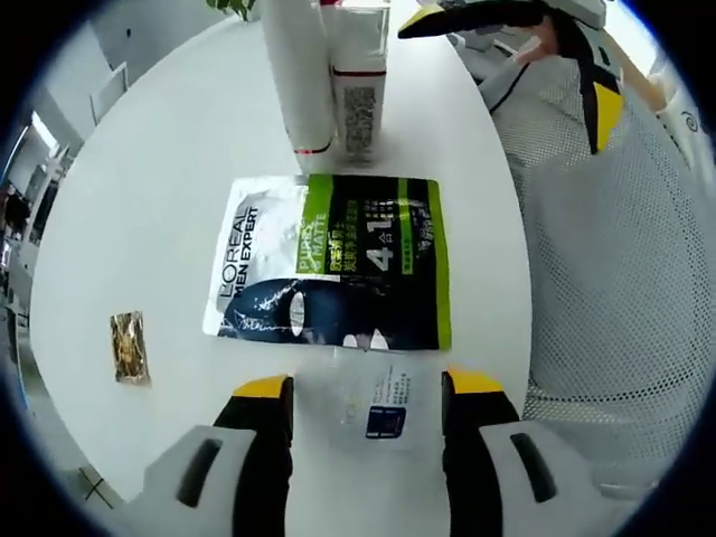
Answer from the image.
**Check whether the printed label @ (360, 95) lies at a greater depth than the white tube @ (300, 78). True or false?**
True

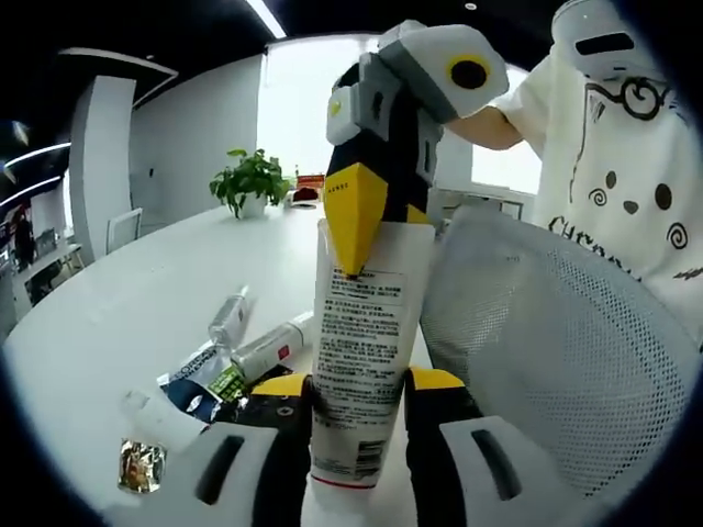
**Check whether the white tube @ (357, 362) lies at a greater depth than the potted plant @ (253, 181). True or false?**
False

